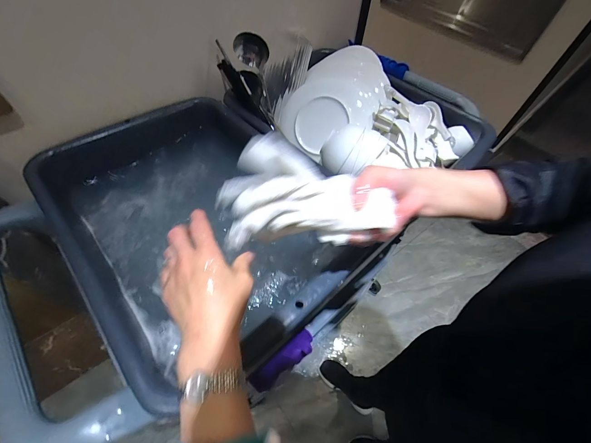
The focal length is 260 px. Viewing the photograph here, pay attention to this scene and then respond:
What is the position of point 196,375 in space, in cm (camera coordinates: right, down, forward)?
(-7.6, 11.8, 20.2)

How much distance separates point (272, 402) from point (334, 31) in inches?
53.87

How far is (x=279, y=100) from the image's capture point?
63.2 cm

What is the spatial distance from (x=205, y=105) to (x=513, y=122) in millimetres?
1865

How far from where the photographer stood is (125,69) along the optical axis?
0.583 m

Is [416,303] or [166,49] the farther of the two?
[416,303]

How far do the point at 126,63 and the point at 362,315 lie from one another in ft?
4.282

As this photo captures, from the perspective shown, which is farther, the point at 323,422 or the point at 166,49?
the point at 323,422

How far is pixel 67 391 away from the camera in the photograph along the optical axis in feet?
3.640

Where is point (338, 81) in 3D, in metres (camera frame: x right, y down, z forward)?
(0.097, -0.314, 0.592)

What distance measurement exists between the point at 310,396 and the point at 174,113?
1150 millimetres

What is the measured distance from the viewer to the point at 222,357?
216 millimetres

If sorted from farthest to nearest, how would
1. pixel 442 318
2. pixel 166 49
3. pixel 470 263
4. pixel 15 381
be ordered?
pixel 470 263 > pixel 442 318 > pixel 166 49 > pixel 15 381

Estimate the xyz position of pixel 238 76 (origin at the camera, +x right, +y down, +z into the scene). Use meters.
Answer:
(-0.123, -0.310, 0.563)

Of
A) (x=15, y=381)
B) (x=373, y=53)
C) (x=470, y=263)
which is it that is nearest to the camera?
(x=15, y=381)

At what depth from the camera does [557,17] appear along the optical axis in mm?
1205

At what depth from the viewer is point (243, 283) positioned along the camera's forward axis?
10.39 inches

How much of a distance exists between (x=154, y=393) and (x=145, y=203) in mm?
335

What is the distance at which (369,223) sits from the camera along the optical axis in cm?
26.1

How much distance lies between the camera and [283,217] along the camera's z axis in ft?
0.922

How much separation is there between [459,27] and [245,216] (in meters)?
1.747

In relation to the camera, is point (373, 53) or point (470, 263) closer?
point (373, 53)

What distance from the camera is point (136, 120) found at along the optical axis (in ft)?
1.801
